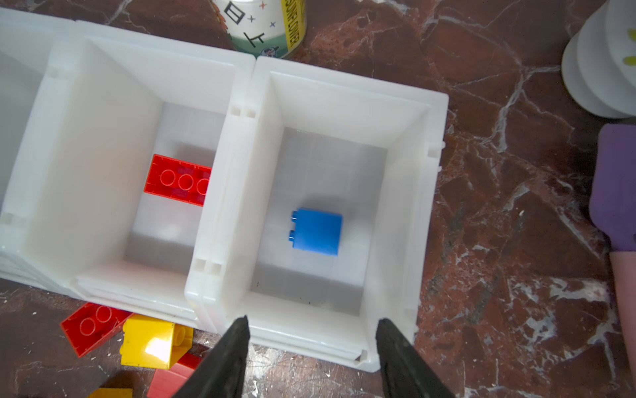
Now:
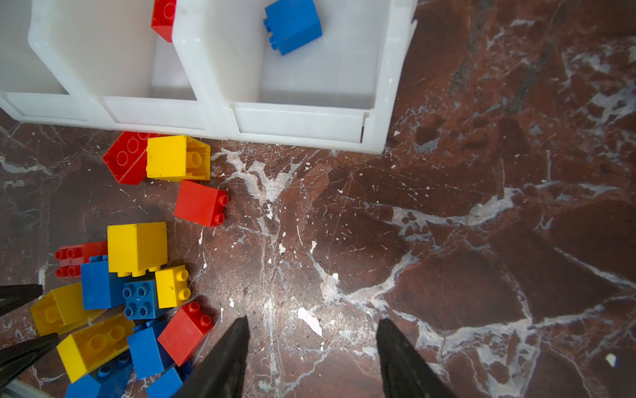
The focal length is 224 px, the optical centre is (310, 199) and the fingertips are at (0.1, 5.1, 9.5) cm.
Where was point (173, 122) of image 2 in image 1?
[161, 311]
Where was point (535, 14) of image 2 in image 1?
[490, 244]
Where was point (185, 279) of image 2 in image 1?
out of view
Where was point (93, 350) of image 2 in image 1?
out of view
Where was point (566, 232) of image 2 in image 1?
out of view
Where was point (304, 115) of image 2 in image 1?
[307, 341]
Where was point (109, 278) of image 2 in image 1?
out of view
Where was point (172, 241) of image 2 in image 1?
out of view
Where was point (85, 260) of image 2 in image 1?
out of view
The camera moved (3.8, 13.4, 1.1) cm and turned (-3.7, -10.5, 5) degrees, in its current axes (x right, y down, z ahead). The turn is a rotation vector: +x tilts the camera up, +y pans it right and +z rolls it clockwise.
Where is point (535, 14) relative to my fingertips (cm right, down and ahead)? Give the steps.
Match in image 1: (490, 244)
Lens distortion: small, but non-square pixels can throw off triangulation
Depth by eye ≈ 16.1 cm
Right of the camera ≈ 16.2 cm
Down from the camera ≈ -12.4 cm
Offset = (right, down, depth) − fingertips = (16.2, -12.4, 16.1) − (0.1, 5.1, 9.5) = (16.1, -17.5, 6.6) cm
Between the fingers? no
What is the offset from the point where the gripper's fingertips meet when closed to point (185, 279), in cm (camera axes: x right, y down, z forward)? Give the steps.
Match in image 1: out of view, so can't triangulate
Depth by eye ≈ 20.9 cm
Right of the camera ≈ -11.7 cm
Down from the camera ≈ 7.0 cm
Offset = (right, down, depth) − fingertips = (-11.7, 7.0, 20.9) − (0.1, 5.1, 9.5) = (-11.8, 1.9, 11.4) cm
Between the fingers? no
